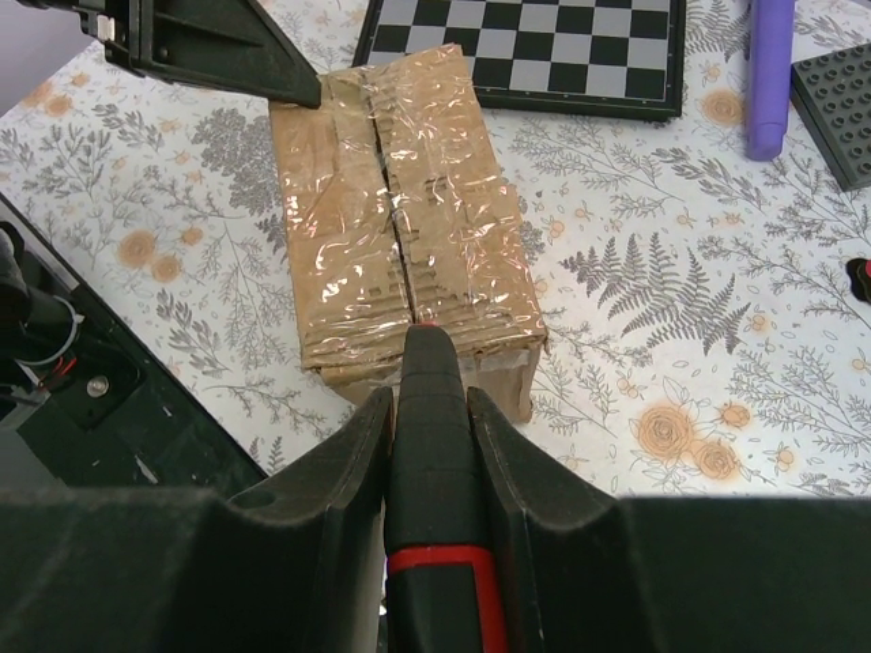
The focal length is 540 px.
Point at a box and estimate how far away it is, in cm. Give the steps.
Pixel: (403, 211)
Edge pixels: (291, 276), (518, 226)
Apparent size = √((518 − 291)² + (276 − 226)²) = 232 px
True size ≈ 10.3 cm
Depth = focal length × true size / apparent size = 540 × 10.3 / 232 = 24.0 cm
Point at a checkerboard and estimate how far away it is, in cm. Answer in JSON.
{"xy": [600, 57], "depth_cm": 50.3}
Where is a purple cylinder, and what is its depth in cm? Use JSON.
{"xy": [772, 21], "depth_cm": 48.3}
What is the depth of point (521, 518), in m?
0.06
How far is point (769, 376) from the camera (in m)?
0.42
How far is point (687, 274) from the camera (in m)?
0.45
